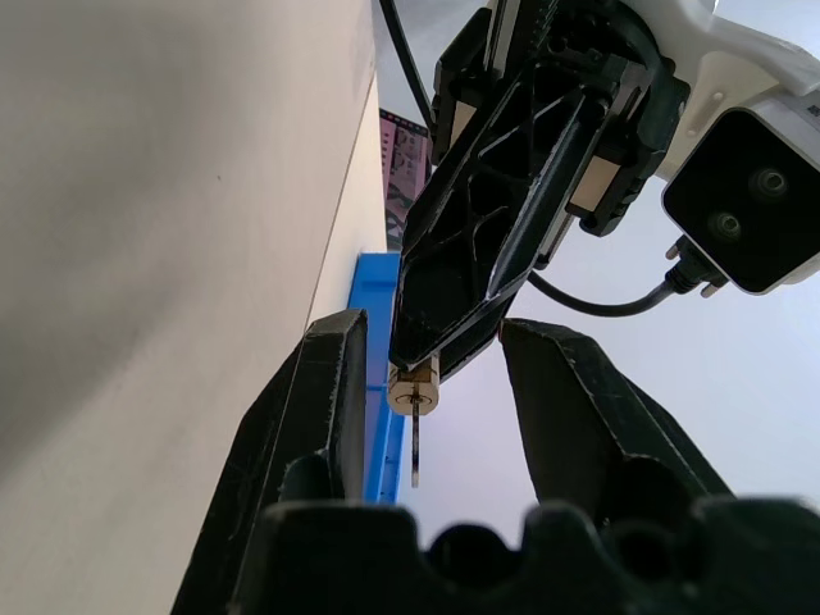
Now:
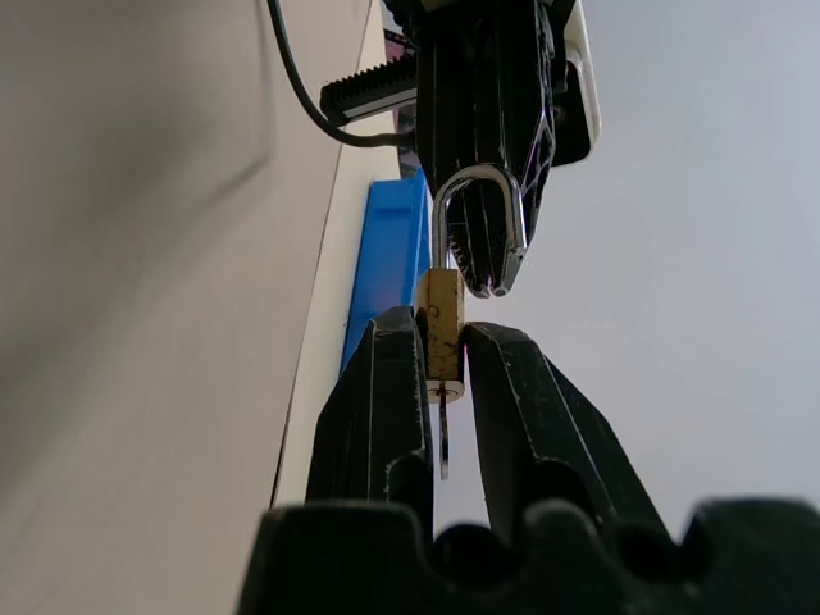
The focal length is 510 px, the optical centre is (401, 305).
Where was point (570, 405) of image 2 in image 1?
on the gripper
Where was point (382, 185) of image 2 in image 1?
[369, 257]
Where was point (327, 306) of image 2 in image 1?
hidden
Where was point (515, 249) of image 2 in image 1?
moved
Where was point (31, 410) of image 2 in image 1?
out of view
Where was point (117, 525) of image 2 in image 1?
out of view
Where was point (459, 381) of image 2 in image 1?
on the gripper
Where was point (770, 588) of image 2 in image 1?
on the gripper
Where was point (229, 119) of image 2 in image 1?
[227, 206]
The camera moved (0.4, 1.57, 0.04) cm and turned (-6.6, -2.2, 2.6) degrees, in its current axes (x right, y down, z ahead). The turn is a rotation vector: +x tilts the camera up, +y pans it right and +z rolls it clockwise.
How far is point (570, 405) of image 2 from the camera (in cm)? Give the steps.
In image 1: it moves with the camera, so can't triangulate
Depth: about 6.9 cm
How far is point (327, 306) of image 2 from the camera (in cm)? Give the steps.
In image 1: hidden, so can't triangulate
Depth: about 41.3 cm
